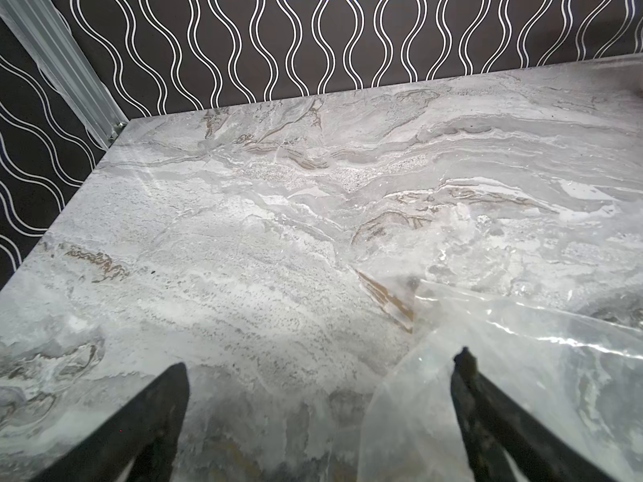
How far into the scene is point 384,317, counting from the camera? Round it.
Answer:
17 centimetres
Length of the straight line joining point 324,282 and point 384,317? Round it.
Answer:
4 centimetres
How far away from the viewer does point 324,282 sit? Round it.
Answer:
19 centimetres
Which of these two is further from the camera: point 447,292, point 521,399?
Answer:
Point 447,292
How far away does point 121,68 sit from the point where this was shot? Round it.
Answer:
36 centimetres
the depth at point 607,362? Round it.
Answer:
15 centimetres
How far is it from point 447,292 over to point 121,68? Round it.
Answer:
48 centimetres
